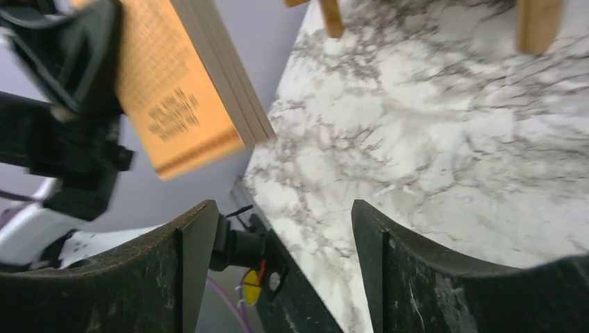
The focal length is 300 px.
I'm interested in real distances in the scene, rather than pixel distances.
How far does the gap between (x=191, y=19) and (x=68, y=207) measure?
300 millimetres

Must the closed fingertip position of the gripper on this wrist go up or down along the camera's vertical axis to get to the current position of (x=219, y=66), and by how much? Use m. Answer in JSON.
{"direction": "up", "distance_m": 0.071}

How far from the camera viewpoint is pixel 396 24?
15.81 inches

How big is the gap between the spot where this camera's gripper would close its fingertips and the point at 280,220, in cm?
39.4

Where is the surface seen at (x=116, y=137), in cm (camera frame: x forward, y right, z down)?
(29.6, -17.9, -3.1)

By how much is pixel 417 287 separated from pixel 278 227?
1.559ft

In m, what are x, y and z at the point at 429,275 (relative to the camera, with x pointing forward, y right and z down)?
(0.065, 0.029, 0.023)

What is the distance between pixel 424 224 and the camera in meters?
0.287

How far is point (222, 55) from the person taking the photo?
0.520ft

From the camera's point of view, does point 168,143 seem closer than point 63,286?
No

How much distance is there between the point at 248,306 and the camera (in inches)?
21.79

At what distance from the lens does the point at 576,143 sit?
0.202 meters

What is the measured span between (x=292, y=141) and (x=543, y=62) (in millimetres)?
399

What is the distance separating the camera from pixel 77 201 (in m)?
0.329

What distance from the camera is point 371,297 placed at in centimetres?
11.2

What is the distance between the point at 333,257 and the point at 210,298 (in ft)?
1.184

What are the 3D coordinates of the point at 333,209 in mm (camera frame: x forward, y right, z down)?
(416, 50, 57)

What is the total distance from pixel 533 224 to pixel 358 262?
0.594 feet

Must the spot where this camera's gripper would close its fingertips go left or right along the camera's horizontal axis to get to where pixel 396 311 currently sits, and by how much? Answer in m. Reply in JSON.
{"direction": "right", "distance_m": 0.035}

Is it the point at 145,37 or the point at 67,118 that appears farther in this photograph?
the point at 67,118

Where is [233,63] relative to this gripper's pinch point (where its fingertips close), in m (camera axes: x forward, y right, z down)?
(0.012, -0.027, -0.075)

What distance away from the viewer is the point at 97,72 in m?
0.198

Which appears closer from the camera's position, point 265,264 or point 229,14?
point 265,264

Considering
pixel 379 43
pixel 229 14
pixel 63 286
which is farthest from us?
pixel 229 14

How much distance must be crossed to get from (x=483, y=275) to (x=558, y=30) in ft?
0.918

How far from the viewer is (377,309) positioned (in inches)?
4.16

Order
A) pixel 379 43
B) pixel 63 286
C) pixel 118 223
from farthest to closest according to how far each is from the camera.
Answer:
pixel 118 223 → pixel 379 43 → pixel 63 286
